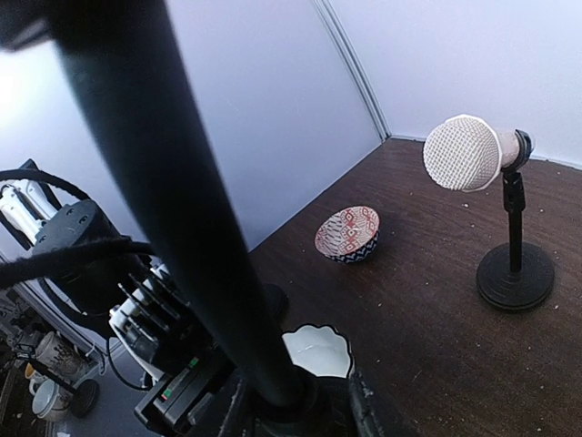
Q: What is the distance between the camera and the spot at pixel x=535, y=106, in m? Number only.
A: 0.430
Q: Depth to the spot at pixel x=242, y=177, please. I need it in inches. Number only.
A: 28.7
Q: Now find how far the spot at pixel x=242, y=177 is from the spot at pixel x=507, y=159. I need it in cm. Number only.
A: 60.6
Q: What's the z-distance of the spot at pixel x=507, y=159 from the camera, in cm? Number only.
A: 20.3
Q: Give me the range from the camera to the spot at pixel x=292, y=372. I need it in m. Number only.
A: 0.066
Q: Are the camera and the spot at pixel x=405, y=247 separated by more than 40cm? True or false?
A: True
